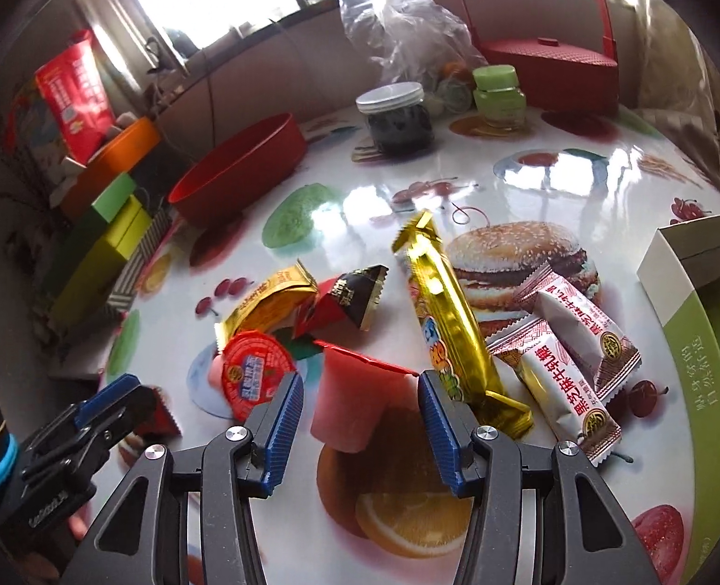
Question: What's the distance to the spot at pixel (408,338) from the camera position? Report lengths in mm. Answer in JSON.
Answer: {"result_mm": 146}

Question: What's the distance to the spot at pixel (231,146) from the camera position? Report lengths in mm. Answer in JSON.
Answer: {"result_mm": 417}

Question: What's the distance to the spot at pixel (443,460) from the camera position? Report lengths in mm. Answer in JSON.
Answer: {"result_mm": 75}

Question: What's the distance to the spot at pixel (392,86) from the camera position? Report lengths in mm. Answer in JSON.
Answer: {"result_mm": 252}

